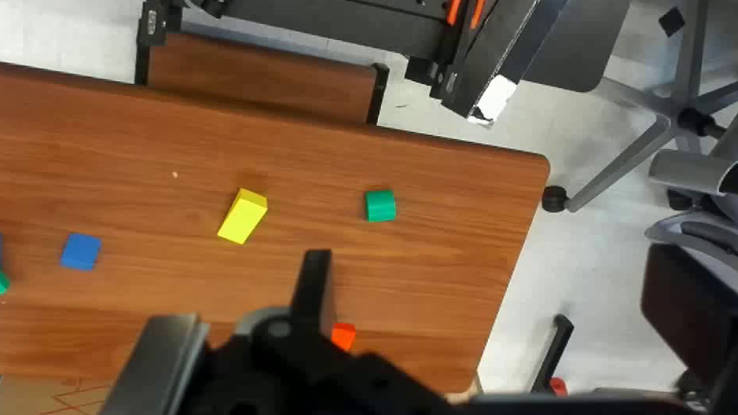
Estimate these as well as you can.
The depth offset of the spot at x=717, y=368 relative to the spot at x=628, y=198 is -54.7 inches.
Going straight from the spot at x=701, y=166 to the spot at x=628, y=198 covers 24.5 inches.
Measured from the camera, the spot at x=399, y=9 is 21.8 inches away.
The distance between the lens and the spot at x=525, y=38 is 21.3 inches.
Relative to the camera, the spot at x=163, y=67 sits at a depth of 44.2 inches.
